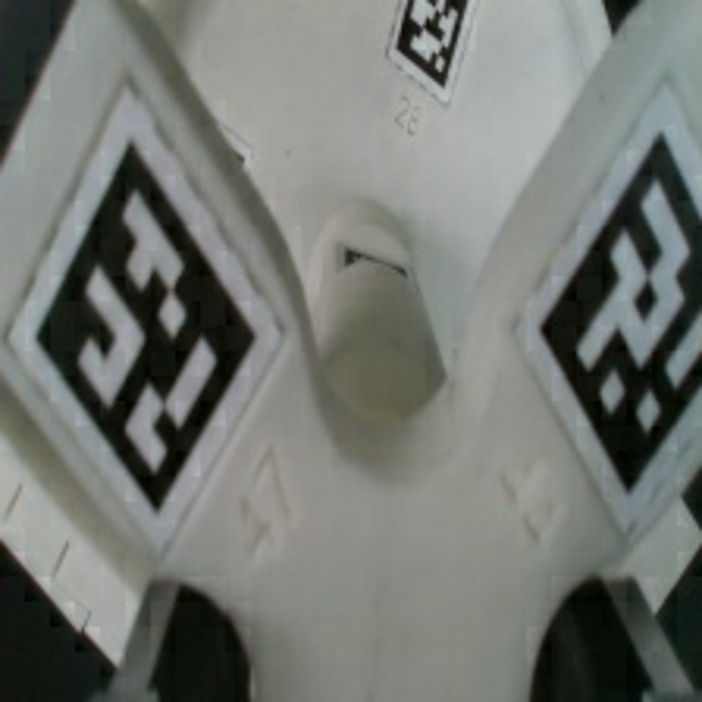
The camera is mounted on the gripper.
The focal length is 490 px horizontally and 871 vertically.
<question>Tell me if the spot at pixel (67, 280) is beyond 9 cm from the camera.
A) Yes B) No</question>
<answer>B) No</answer>
<question>Tell me if the spot at pixel (217, 571) is beyond 4 cm from the camera.
A) Yes B) No</question>
<answer>A) Yes</answer>
<question>Tell me if the spot at pixel (402, 387) is beyond 7 cm from the camera.
A) No B) Yes</question>
<answer>B) Yes</answer>
